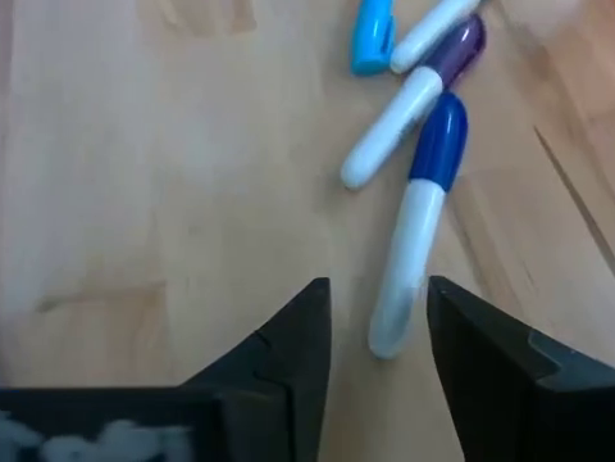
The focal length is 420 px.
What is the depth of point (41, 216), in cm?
12.2
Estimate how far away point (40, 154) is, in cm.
13.1
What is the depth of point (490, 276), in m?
0.125
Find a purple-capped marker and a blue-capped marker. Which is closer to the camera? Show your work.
Purple-capped marker: at (461, 45), depth ≈ 15.2 cm
Blue-capped marker: at (442, 141), depth ≈ 13.1 cm
Comparison: 13.1 < 15.2
Answer: blue-capped marker
